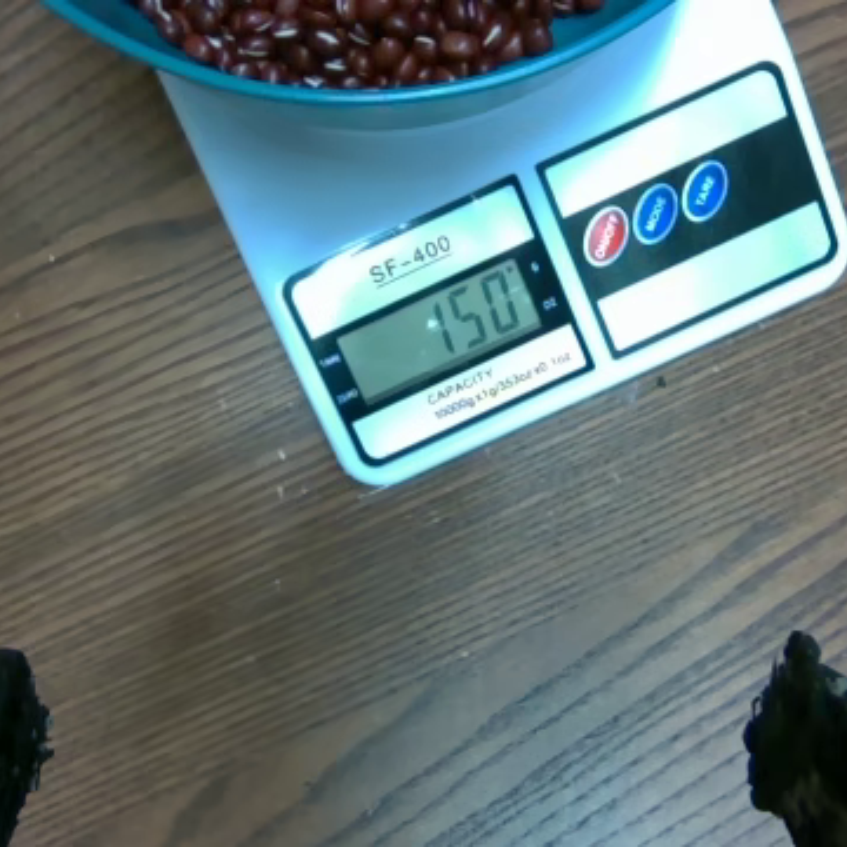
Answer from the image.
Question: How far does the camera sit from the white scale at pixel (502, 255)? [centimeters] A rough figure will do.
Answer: 20 cm

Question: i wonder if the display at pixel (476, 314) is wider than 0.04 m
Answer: no

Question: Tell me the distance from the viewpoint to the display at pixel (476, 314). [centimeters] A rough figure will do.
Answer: 21 cm

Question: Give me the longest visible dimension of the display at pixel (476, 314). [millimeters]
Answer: 52 mm

